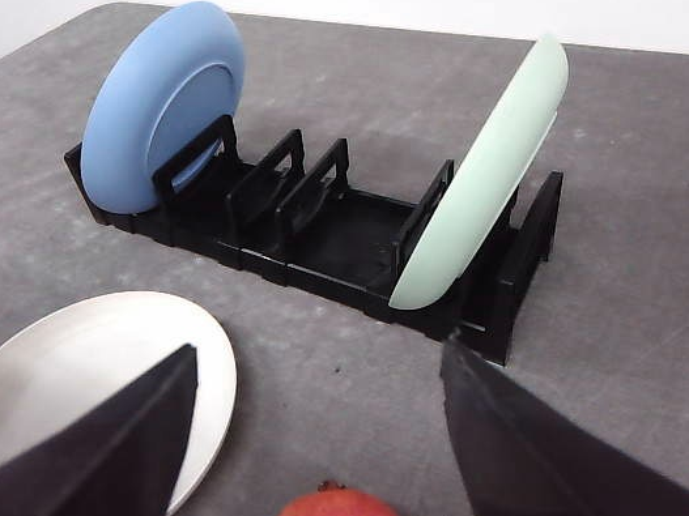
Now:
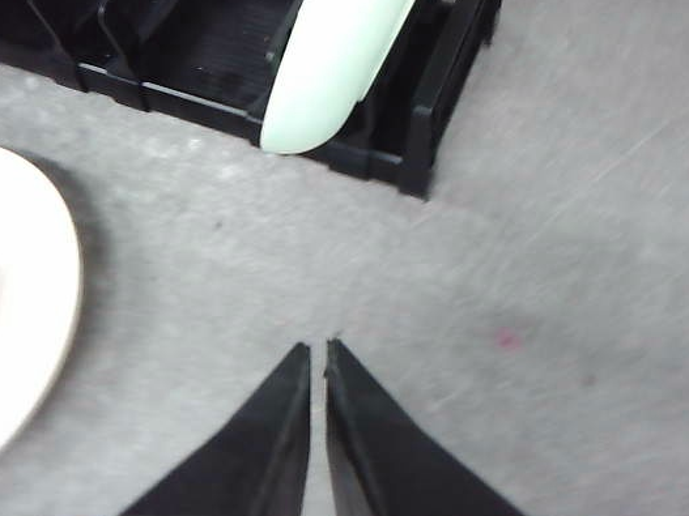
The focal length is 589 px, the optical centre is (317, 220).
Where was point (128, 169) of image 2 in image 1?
[268, 325]
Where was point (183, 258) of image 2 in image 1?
[309, 392]
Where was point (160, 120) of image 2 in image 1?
[294, 293]
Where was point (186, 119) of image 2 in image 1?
[313, 293]
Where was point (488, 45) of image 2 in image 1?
[545, 260]
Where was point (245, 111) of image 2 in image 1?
[363, 287]
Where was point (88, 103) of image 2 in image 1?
[240, 278]
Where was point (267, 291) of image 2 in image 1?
[376, 423]
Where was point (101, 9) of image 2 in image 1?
[278, 210]
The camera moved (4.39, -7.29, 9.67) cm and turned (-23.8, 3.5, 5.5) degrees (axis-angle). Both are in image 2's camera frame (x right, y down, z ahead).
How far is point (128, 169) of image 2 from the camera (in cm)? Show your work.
In image 1: (268, 325)
Lens distortion: small
With the camera's turn undone = (268, 325) rotated by (23.8, -3.5, -5.5) degrees = (229, 83)
Shift in x = 229 - 128 = 101 px
Pixels from centre = 229 - 317 = -88 px
Depth = (focal length * move right - pixels from centre * move ahead) / shift = (589 * 4.39 - (-88) * 9.67) / 101 = (2585.71 - (-850.96)) / 101 = 3436.67 / 101 = 34.0 cm
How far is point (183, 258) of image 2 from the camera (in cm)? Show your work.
In image 1: (309, 392)
Lens distortion: small
With the camera's turn undone = (309, 392) rotated by (23.8, -3.5, -5.5) degrees = (278, 144)
Shift in y = 144 - 258 = -114 px
Pixels from centre = 144 - 220 = -76 px
Depth = (focal length * move down - pixels from centre * move ahead) / shift = (589 * (-7.29) - (-76) * 9.67) / (-114) = (-4293.81 - (-734.92)) / (-114) = -3558.89 / (-114) = 31.2 cm
